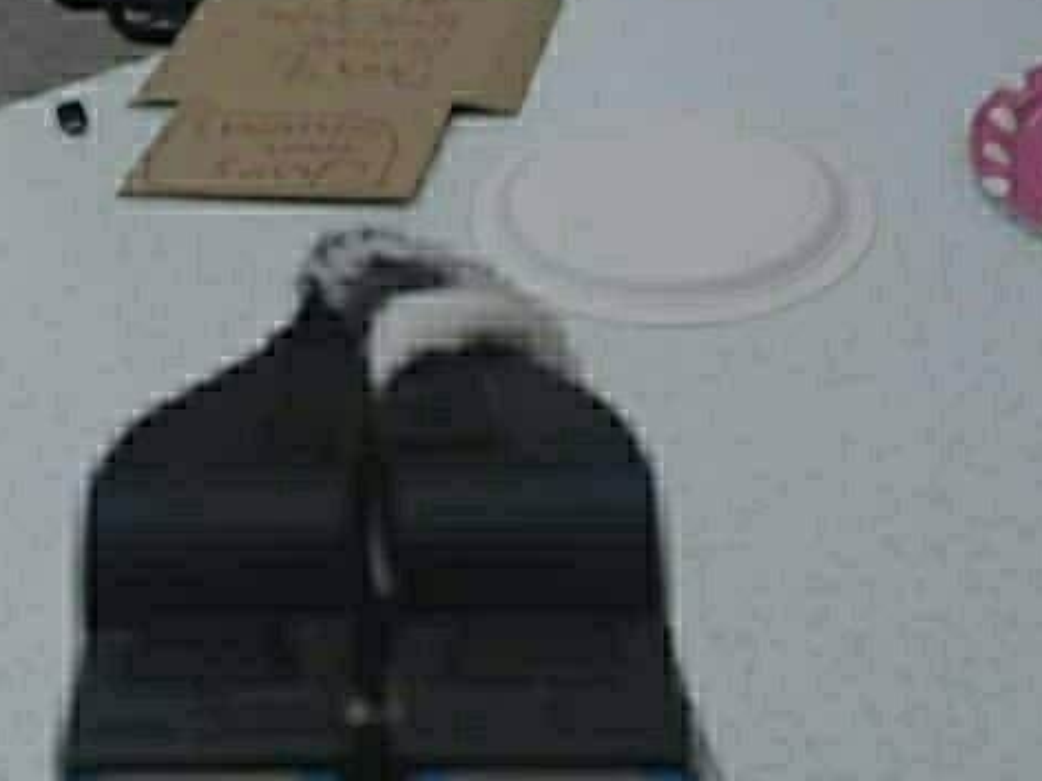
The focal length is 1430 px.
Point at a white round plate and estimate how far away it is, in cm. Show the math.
Pixel: (686, 217)
Opposite edges: (474, 221), (874, 221)
Size in pixels = 874 - 474 = 400 px
Actual size ≈ 20.4 cm
Depth = focal length × actual size / size in pixels = 1430 × 20.4 / 400 = 72.9 cm
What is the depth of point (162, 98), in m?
0.896
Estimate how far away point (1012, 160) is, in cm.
73.4
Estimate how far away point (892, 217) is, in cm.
71.7
